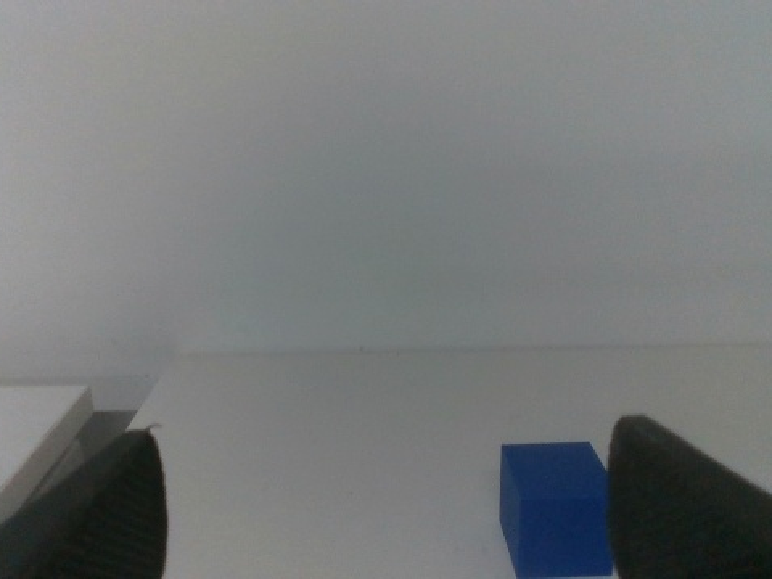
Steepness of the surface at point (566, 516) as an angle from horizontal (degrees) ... 89
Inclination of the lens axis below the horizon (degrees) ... 20
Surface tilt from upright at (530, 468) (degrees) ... 88
